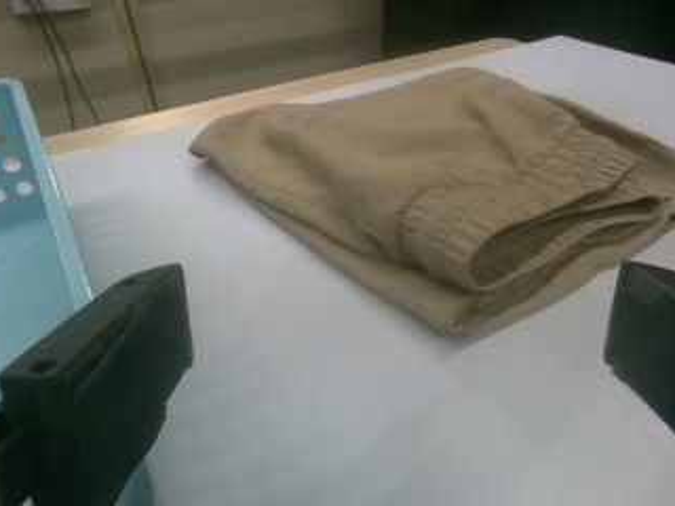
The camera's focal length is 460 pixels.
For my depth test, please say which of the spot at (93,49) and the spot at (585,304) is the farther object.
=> The spot at (93,49).
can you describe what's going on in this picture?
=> a piece of tan clothing with a gathered elastic edge lies on a white tabletop. part of a light blue plastic container with holes in it shows on the left, and two dark gripper fingers reach in from the sides. there's a wall with some dark cables in the background.
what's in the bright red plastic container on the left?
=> the container is light blue, not red
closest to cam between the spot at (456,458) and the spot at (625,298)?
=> The spot at (625,298).
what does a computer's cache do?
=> it keeps frequently used data close at hand so the computer can get to it faster.
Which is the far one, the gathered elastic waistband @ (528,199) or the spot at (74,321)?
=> The gathered elastic waistband @ (528,199).
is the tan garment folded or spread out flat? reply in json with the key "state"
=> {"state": "folded"}
